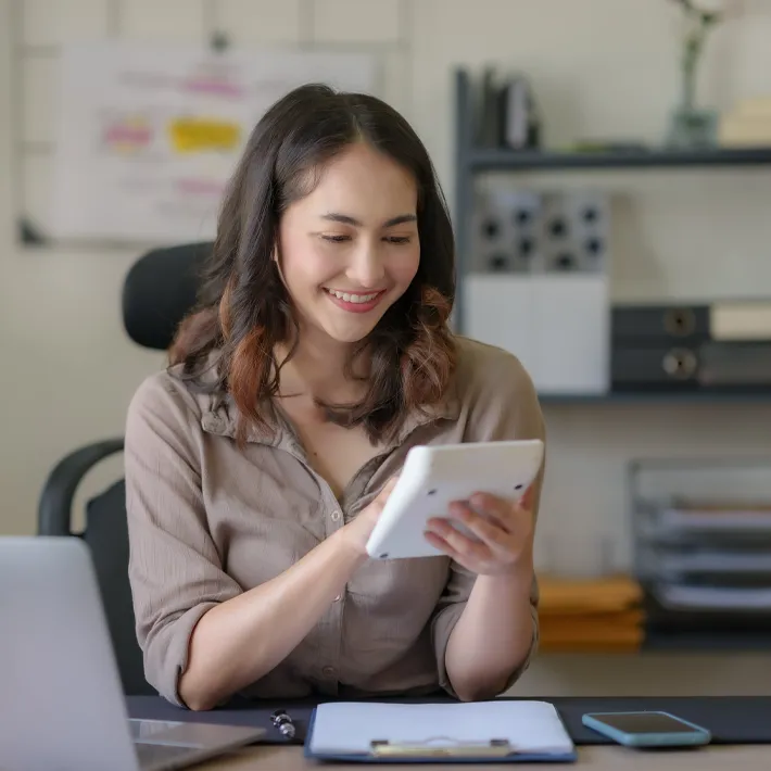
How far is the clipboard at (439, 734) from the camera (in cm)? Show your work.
Edges: (307, 731), (567, 731)
Actual size parallel to the image plane ≈ 21.4 cm
Apparent size = 567 − 307 = 260 px
Focal length ≈ 2110 px
Distance = focal length × actual size ÷ apparent size = 2110 × 21.4 ÷ 260 = 173.7 cm
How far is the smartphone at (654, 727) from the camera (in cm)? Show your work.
Edges: (592, 729), (708, 730)
Actual size parallel to the image plane ≈ 9.9 cm
Apparent size = √((708 − 592)² + (730 − 729)²) = 116 px
Distance = focal length × actual size ÷ apparent size = 2110 × 9.9 ÷ 116 = 180.1 cm
